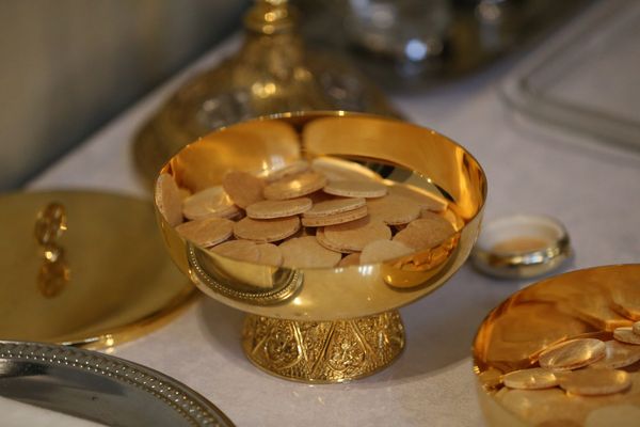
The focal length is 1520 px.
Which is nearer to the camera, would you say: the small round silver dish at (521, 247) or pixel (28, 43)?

The small round silver dish at (521, 247), it seems.

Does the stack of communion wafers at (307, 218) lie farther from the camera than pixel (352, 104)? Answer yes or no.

no

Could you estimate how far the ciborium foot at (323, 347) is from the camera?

Looks like 0.680 metres.

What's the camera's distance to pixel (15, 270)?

The camera is 0.776 metres from pixel (15, 270).

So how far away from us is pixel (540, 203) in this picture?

It's about 0.844 metres away.

